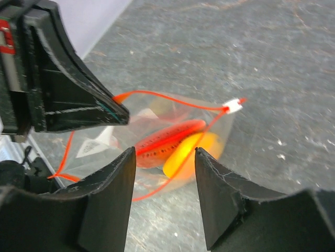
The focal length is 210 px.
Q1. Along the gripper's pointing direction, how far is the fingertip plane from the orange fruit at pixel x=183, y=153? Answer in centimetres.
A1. Approx. 9.7 cm

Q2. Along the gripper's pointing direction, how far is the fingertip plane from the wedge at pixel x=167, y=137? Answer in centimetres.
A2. Approx. 13.2 cm

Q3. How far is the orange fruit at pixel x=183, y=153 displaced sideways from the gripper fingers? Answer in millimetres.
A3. 29 mm right

